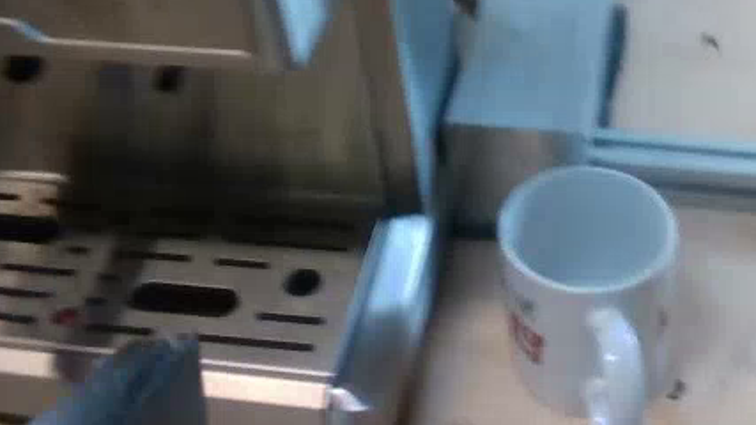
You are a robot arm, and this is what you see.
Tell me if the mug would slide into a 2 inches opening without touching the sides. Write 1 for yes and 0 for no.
0
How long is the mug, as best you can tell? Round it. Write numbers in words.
Five inches
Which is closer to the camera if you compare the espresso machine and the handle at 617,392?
The espresso machine
